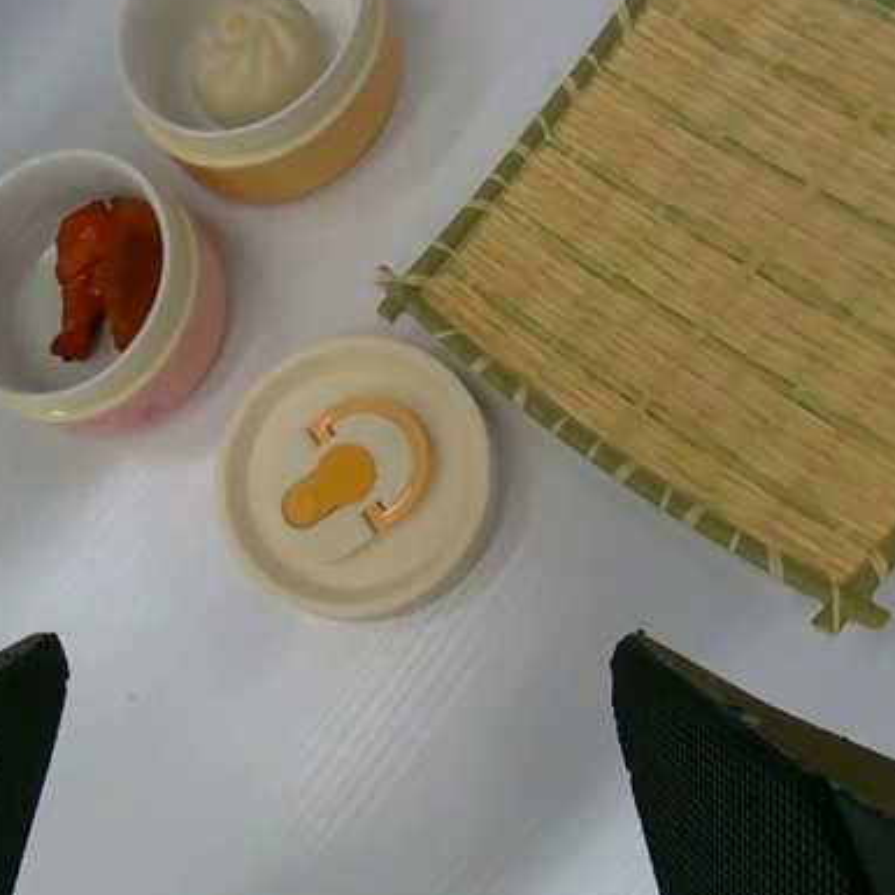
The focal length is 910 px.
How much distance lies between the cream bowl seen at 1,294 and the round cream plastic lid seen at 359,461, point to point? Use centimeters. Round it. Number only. 18
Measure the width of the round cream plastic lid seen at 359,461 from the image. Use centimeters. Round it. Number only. 11
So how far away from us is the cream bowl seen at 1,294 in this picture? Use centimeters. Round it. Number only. 41
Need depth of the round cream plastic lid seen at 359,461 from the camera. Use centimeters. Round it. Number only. 36
